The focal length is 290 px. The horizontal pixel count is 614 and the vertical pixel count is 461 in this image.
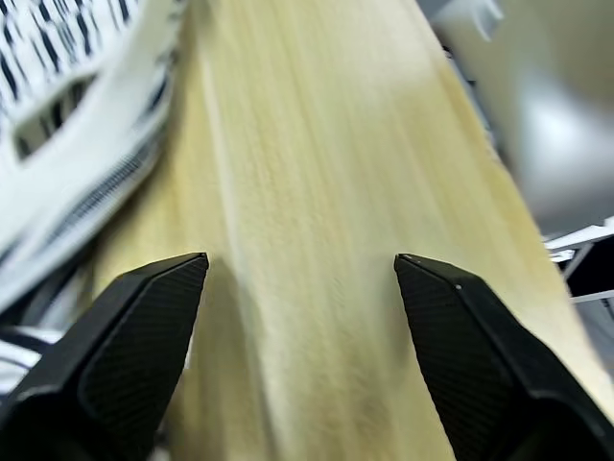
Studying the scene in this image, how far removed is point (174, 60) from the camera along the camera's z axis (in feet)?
0.431

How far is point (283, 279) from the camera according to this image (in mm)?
102

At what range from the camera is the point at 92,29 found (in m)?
0.124

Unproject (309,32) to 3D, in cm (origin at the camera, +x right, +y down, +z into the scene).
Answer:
(-0.1, -10.5, 14.2)

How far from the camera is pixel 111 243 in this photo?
0.106 m

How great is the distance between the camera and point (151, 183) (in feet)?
0.376

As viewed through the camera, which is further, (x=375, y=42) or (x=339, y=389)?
(x=375, y=42)

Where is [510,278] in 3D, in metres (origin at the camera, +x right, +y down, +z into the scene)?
(0.071, 0.011, 0.103)

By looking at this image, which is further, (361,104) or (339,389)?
(361,104)

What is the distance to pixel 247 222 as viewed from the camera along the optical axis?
0.361 feet

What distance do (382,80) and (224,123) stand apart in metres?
0.073

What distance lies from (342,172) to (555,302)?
0.089 metres

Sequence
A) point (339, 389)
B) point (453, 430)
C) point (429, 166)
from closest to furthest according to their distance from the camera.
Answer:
point (453, 430) → point (339, 389) → point (429, 166)

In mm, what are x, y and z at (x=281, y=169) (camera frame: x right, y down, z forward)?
(-12, -32, 118)

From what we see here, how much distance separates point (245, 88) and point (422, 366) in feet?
0.432

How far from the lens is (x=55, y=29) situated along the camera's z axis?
0.123m

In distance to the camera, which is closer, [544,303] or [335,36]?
[544,303]

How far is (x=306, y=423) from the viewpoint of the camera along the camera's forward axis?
88mm

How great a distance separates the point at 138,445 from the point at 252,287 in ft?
0.168

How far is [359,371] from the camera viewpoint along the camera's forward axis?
3.66 inches

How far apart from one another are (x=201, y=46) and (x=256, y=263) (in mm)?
110

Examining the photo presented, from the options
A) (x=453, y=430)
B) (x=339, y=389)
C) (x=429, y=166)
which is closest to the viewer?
(x=453, y=430)

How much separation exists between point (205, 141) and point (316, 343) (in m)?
0.092
